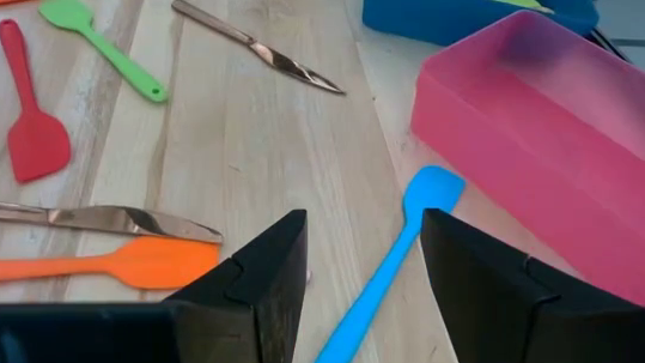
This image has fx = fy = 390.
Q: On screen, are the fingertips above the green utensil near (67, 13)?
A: No.
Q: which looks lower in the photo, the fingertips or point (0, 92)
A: The fingertips.
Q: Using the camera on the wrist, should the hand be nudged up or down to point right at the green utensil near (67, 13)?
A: Up.
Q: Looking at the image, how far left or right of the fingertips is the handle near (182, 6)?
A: Left by 0.175 m.
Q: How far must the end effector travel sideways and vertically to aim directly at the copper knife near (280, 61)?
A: Left by 0.058 m, up by 0.008 m.
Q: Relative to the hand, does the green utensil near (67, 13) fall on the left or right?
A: Left.
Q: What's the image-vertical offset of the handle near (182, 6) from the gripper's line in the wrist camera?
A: Up by 0.062 m.
